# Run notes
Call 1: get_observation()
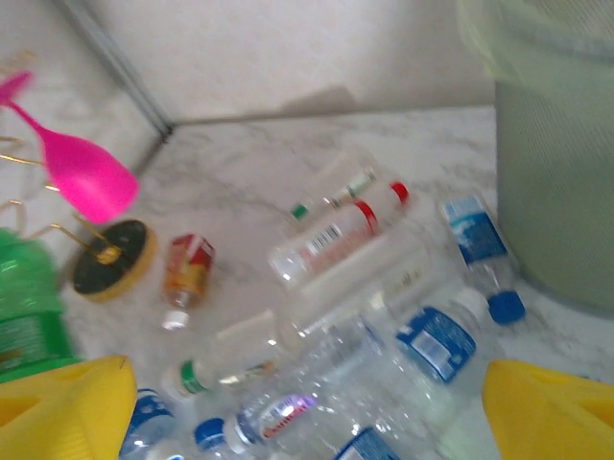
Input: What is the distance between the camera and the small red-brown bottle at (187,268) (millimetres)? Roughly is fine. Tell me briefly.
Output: Roughly 508 millimeters.
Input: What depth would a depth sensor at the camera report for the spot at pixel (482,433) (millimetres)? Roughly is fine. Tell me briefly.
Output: Looks like 337 millimeters.
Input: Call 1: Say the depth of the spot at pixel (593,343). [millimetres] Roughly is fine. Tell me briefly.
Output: It's 350 millimeters away.
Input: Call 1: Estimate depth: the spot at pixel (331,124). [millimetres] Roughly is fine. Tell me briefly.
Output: Approximately 679 millimeters.
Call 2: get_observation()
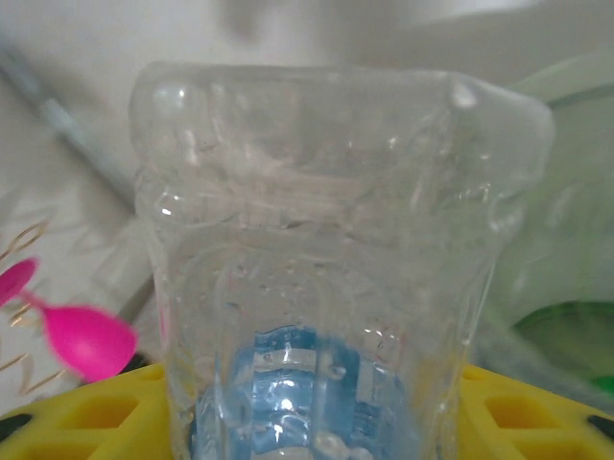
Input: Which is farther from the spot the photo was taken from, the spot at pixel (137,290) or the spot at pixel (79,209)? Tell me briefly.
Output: It's the spot at pixel (137,290).
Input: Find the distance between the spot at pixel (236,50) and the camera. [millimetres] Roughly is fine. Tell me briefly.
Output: Estimated at 493 millimeters.
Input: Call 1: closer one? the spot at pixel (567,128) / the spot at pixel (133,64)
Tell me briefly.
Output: That would be the spot at pixel (567,128).
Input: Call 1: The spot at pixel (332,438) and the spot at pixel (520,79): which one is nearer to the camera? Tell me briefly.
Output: The spot at pixel (520,79) is nearer the lens.
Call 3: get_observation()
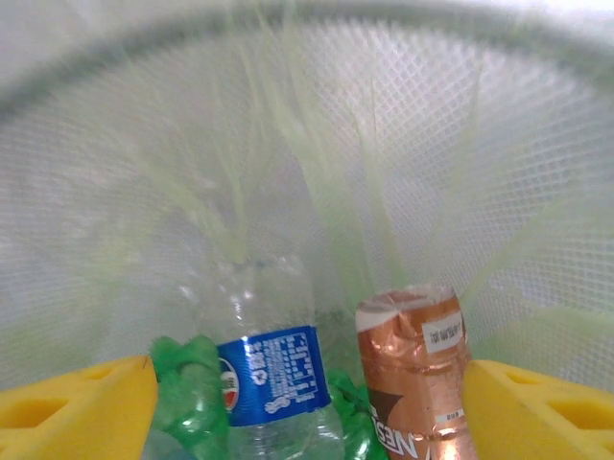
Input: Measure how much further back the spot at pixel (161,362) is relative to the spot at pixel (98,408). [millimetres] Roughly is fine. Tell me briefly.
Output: The spot at pixel (161,362) is 141 millimeters farther back.
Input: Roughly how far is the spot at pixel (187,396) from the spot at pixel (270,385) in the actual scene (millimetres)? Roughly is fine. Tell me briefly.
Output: Somewhere around 49 millimeters.
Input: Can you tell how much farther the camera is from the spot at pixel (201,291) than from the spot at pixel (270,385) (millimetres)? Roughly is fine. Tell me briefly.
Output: The spot at pixel (201,291) is 45 millimeters farther back.
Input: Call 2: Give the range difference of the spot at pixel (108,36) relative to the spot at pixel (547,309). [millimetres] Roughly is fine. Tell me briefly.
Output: 88 millimeters behind.
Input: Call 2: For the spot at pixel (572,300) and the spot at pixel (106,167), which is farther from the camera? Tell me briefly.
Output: Probably the spot at pixel (106,167).
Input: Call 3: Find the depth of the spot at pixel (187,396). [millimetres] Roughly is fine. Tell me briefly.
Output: 198 millimeters, roughly.
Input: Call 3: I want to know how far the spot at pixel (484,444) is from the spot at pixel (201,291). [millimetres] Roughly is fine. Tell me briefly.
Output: Close to 178 millimeters.
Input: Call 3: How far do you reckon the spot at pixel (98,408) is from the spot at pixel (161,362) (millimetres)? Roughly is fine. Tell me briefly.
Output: Approximately 153 millimeters.
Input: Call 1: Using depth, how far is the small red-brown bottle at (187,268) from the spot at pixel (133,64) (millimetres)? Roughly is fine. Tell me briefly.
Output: It comes to 521 millimeters.
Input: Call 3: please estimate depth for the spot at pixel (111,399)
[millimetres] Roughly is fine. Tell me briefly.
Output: 74 millimeters, roughly.
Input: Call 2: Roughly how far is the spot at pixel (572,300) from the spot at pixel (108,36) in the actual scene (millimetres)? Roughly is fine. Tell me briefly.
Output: Around 706 millimeters, point to point.
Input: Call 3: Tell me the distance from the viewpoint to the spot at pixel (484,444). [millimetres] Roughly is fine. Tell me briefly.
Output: I'd estimate 83 millimeters.
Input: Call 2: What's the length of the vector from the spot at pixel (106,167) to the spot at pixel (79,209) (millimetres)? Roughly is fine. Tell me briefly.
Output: About 103 millimeters, straight-line.
